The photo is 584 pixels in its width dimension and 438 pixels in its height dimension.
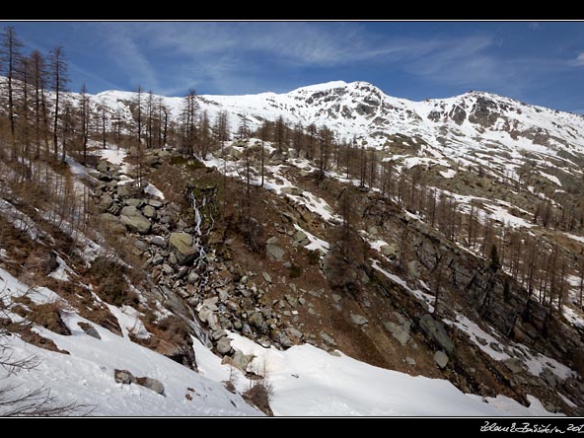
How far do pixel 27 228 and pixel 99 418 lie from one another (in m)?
13.8

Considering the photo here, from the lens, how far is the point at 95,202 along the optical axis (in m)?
27.3

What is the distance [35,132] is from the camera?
29.3 m

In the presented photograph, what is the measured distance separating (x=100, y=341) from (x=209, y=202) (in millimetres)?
24677

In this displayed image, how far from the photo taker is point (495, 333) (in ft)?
125

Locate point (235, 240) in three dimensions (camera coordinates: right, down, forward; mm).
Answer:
(-6034, 2248, 29777)

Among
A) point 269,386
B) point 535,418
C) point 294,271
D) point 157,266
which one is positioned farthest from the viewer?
point 294,271

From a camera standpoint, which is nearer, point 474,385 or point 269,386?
point 269,386

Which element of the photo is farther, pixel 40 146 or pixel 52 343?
pixel 40 146

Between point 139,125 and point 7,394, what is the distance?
56354 mm

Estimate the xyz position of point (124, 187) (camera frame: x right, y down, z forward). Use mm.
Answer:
(-18434, -3435, 30810)

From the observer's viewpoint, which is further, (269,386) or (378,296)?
(378,296)

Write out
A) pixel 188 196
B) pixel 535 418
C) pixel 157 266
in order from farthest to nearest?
pixel 188 196, pixel 157 266, pixel 535 418

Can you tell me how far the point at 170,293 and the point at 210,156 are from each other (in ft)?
136

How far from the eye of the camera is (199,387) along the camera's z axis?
1058 centimetres

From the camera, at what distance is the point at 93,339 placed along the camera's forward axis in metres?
9.63

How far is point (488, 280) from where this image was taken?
49.0m

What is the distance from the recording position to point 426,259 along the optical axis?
47.8m

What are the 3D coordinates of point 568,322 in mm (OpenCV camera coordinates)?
(51074, 19012, 51871)

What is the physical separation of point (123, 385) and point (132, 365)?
1.53 m

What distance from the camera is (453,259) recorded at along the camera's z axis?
48.6 metres

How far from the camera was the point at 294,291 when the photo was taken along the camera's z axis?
26.2 metres

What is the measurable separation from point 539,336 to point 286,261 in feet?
144
